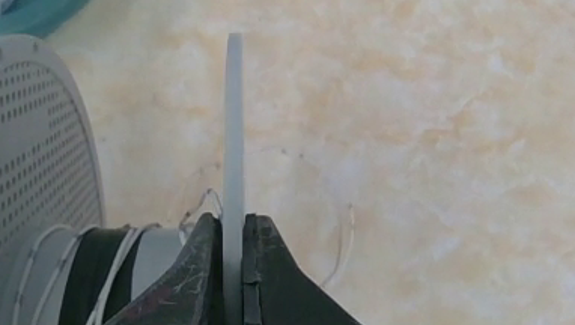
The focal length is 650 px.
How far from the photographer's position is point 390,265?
46.1 centimetres

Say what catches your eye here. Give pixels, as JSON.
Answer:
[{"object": "whitish cable", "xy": [110, 280]}]

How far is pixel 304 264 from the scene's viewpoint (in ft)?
1.489

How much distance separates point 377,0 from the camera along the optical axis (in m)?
0.506

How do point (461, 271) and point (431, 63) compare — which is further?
point (431, 63)

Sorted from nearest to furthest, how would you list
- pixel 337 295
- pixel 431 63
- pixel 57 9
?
pixel 57 9 < pixel 337 295 < pixel 431 63

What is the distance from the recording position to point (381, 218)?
468mm

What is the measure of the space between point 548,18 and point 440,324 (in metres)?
0.256

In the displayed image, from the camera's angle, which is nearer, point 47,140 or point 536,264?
point 47,140

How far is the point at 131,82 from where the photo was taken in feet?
1.535

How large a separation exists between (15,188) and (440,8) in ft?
1.352

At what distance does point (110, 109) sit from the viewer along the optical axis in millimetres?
461

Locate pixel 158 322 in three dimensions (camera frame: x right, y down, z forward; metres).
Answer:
(-0.017, 0.021, 0.085)

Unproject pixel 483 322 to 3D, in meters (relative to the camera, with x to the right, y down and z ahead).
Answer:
(0.135, 0.110, 0.460)

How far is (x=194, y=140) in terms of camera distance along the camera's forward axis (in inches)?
18.27

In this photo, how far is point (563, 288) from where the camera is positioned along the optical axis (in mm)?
472

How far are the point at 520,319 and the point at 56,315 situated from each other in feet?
1.235

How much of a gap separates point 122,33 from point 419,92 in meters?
0.226
